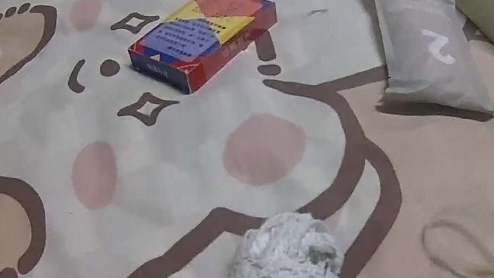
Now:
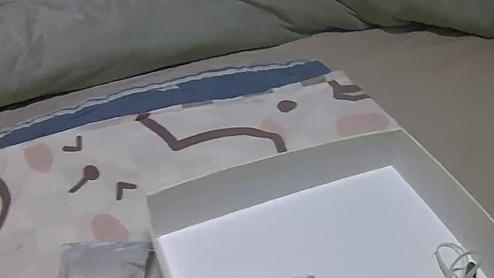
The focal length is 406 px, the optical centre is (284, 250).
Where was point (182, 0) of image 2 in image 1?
out of view
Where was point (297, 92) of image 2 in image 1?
out of view
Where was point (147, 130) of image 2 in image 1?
out of view
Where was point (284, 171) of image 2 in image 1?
out of view
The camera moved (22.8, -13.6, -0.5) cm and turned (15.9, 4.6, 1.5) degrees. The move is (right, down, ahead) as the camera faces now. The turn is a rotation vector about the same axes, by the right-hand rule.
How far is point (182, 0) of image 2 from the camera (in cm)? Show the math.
Same point in image 1: out of view, so can't triangulate
Estimated depth: about 54.6 cm
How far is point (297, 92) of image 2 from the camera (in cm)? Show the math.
Same point in image 1: out of view, so can't triangulate
Estimated depth: about 50.1 cm
